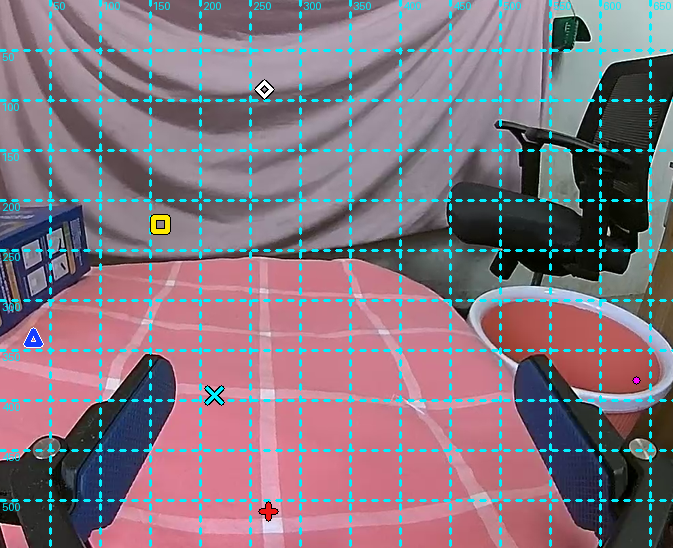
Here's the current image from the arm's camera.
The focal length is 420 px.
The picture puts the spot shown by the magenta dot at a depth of 408 millimeters.
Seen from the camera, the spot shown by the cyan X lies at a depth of 251 millimeters.
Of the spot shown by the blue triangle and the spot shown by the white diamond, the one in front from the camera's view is the spot shown by the blue triangle.
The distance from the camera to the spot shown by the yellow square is 1102 millimeters.
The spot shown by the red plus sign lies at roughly 175 millimeters from the camera.
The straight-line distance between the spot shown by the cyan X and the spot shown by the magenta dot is 478 millimeters.
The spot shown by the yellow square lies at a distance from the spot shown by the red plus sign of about 1066 millimeters.
